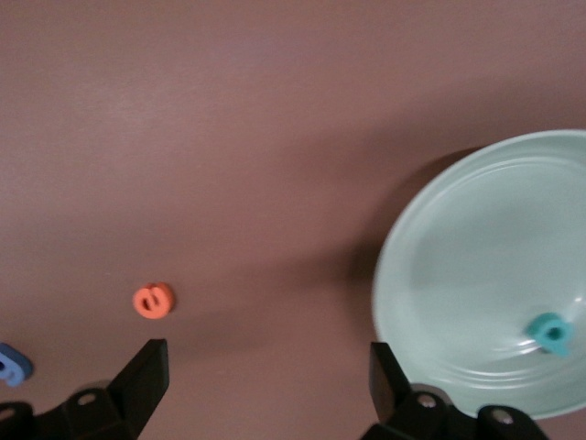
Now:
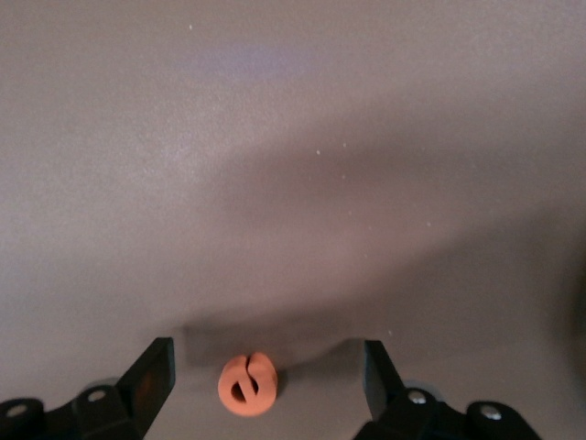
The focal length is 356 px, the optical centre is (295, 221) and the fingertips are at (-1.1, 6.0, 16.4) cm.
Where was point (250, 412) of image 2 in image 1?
[154, 316]
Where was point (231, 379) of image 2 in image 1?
[141, 295]
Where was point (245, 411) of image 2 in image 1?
[151, 315]
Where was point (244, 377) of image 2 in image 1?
[149, 295]
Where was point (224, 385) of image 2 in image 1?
[137, 298]
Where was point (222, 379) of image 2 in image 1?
[136, 295]
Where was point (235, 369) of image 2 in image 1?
[144, 290]
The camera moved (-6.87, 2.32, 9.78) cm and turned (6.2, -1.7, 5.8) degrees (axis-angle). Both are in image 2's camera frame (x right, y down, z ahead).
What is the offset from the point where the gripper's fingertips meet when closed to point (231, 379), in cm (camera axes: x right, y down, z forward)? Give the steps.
In image 1: (141, 295)
Lens distortion: small
With the camera's turn undone = (141, 295) rotated by (-6.2, 1.7, -5.8) degrees = (159, 350)
Shift in x = 159 - 231 = -72 px
Pixels from centre = 159 - 295 = -136 px
Depth = (focal length * move right - pixels from centre * move ahead) / shift = (356 * (-6.87) - (-136) * 9.78) / (-72) = (-2445.72 - (-1330.08)) / (-72) = -1115.64 / (-72) = 15.5 cm
Right of the camera = (x - centre x) * depth / focal length = (231 - 295) * 15.5 / 356 = -2.8 cm
Down from the camera = (y - centre y) * depth / focal length = (379 - 221) * 15.5 / 356 = 6.9 cm
Offset = (right, down, depth) - fingertips = (-2.8, 6.9, 15.5) - (-1.1, 6.0, 16.4) = (-1.7, 0.9, -0.9) cm
Between the fingers? yes
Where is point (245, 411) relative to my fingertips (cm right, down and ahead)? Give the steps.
In image 1: (151, 315)
Lens distortion: small
With the camera's turn undone = (151, 315) rotated by (-6.2, 1.7, -5.8) degrees = (170, 370)
Shift in x = 170 - 245 = -75 px
Pixels from centre = 170 - 295 = -125 px
Depth = (focal length * move right - pixels from centre * move ahead) / shift = (356 * (-6.87) - (-125) * 9.78) / (-75) = (-2445.72 - (-1222.5)) / (-75) = -1223.22 / (-75) = 16.3 cm
Right of the camera = (x - centre x) * depth / focal length = (245 - 295) * 16.3 / 356 = -2.3 cm
Down from the camera = (y - centre y) * depth / focal length = (411 - 221) * 16.3 / 356 = 8.7 cm
Offset = (right, down, depth) - fingertips = (-2.3, 8.7, 16.3) - (-1.1, 6.0, 16.4) = (-1.2, 2.7, -0.1) cm
Between the fingers? no
